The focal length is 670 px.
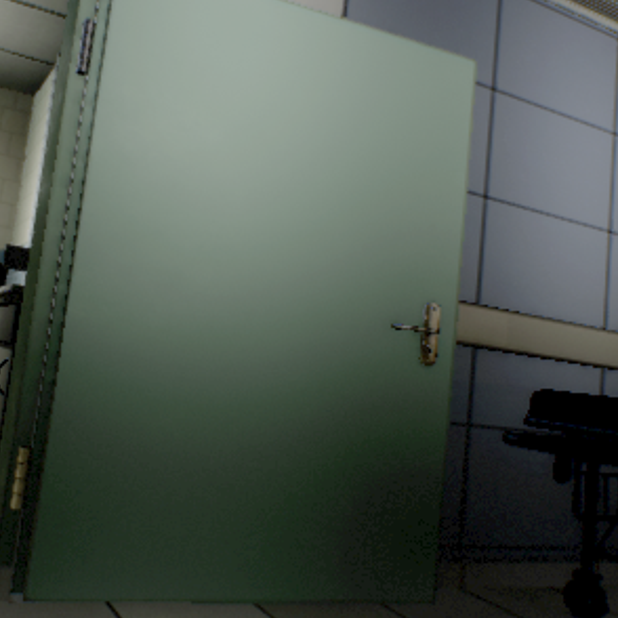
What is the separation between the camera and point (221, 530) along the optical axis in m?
2.17

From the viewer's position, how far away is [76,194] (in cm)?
201

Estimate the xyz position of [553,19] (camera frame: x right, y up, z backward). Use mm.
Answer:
(1111, 1364, -3355)

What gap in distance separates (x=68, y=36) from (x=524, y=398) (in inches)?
94.6

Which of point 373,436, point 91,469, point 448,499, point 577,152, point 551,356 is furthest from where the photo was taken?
point 577,152

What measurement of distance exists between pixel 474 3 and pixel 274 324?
5.92 feet

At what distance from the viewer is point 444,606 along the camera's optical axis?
266cm

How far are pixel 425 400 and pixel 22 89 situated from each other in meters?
5.76

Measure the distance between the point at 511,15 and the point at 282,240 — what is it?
5.67ft

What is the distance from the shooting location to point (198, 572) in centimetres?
213

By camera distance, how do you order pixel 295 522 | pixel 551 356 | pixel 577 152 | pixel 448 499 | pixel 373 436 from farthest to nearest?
pixel 577 152 > pixel 551 356 > pixel 448 499 > pixel 373 436 > pixel 295 522

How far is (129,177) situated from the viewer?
203 cm

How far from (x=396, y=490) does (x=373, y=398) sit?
0.34 metres

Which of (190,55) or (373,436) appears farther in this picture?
(373,436)

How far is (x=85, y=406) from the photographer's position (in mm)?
1955

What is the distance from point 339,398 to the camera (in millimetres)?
2392

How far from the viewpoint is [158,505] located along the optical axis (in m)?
2.06

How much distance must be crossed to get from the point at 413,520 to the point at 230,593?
0.72 metres

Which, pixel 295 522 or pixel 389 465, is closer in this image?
pixel 295 522

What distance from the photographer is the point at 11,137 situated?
6513mm

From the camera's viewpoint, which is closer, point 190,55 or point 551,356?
point 190,55

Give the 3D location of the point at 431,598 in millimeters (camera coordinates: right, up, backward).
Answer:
(405, -1012, -2557)

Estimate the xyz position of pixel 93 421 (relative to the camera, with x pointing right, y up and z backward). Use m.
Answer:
(-0.66, -0.34, -1.97)
